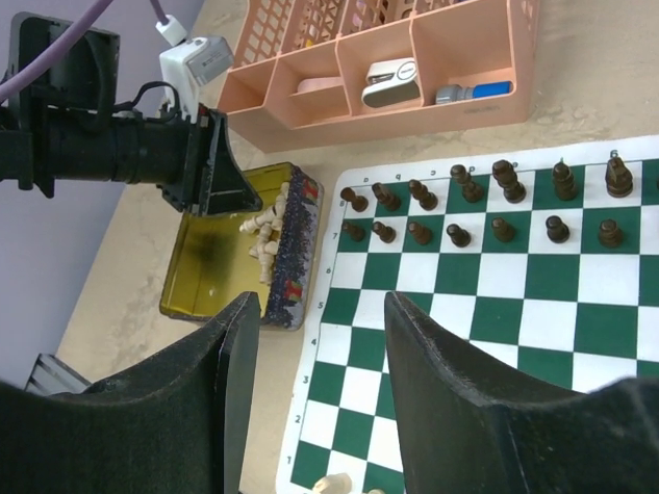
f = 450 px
Measured from the camera, the surface at 503,247 is 0.370 m away.
Of the surface at 391,311 and the surface at 557,48, the shallower in depth is the surface at 391,311.
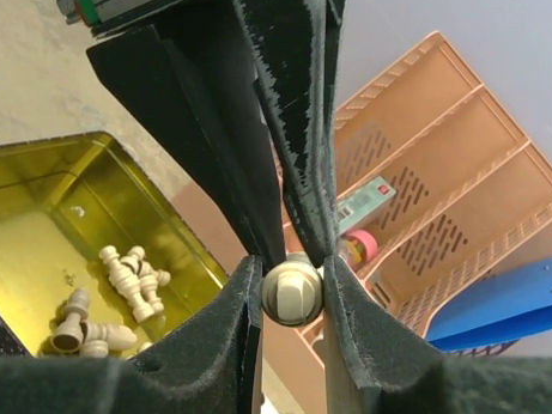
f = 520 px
Measured from the camera, the surface at 232,153 is 0.146 m away.
Of the surface at 298,401 and the surface at 125,261, the shallower in depth is the surface at 125,261.
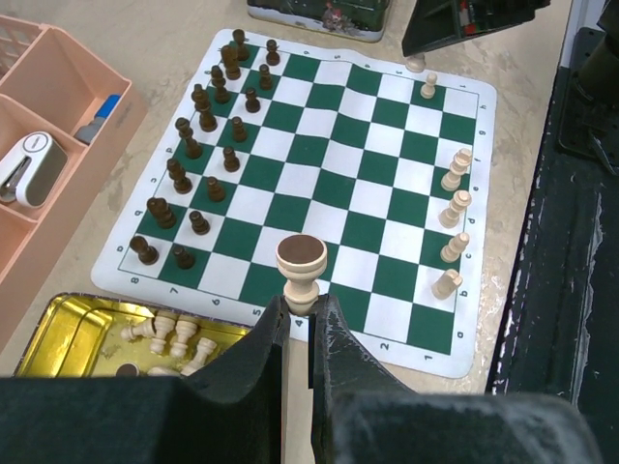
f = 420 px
Measured from the camera, the surface at 119,169 is 0.419 m away.
Of the surface at 74,124 and the surface at 415,325, the shallower in depth is the surface at 415,325.
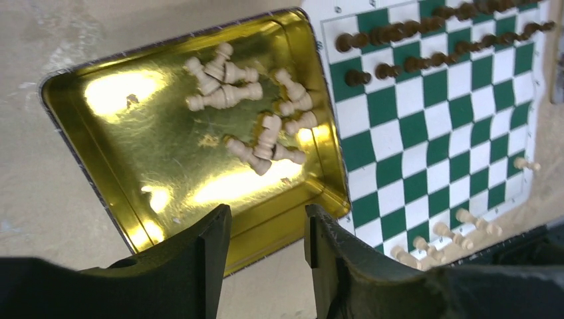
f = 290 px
Measured from the camera, the surface at 394,24 is 0.245 m away.
Of the surface at 228,36 and the surface at 465,197, the shallower in depth is the surface at 228,36.
